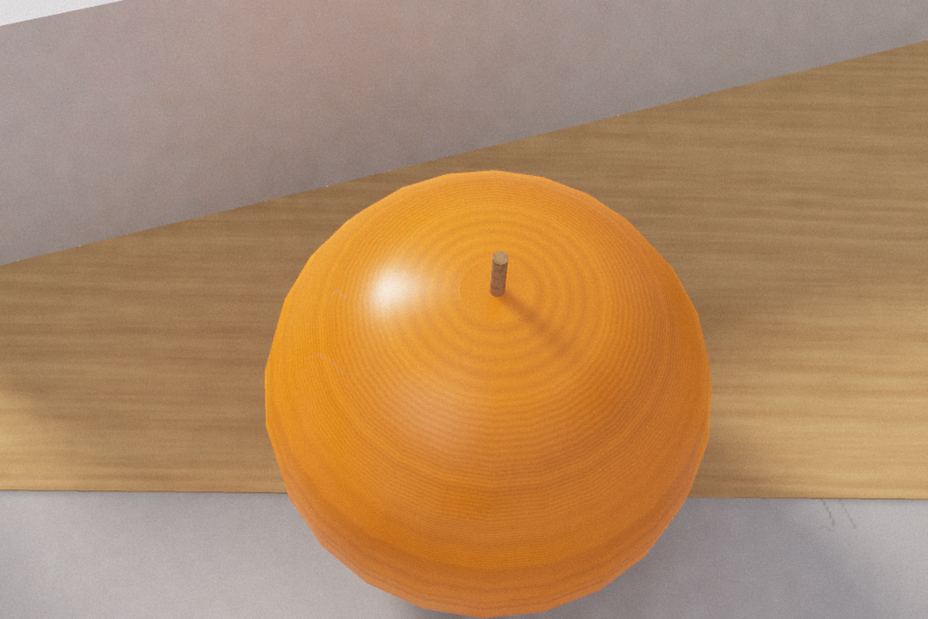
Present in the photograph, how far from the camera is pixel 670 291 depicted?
20.1 cm

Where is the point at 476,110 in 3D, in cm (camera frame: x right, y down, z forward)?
(0.3, -4.9, 28.3)

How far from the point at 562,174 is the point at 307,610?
0.13 metres

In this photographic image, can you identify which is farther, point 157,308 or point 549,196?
point 157,308

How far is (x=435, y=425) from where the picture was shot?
0.18 metres

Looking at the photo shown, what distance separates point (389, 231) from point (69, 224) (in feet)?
0.36

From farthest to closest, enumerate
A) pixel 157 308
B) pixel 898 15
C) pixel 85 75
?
pixel 898 15
pixel 157 308
pixel 85 75

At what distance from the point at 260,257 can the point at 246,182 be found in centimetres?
1.9

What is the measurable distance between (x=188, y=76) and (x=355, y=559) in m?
0.11

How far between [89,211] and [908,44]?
222 millimetres

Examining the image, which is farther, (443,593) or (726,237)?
(726,237)

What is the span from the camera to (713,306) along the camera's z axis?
0.28m

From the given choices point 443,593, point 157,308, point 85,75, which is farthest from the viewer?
point 157,308

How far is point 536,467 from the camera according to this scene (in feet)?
0.59

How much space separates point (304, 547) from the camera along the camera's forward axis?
0.25 meters

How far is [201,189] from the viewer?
0.28 meters

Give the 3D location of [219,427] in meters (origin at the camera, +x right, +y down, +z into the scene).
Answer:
(-0.055, 0.027, 0.258)

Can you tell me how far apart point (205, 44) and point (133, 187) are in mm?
47

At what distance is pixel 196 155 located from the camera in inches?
10.41

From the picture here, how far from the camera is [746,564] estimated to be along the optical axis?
0.808 ft

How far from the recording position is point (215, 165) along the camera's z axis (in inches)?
10.62

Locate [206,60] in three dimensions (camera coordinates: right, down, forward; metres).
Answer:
(-0.054, -0.052, 0.239)

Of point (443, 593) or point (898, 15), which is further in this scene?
point (898, 15)
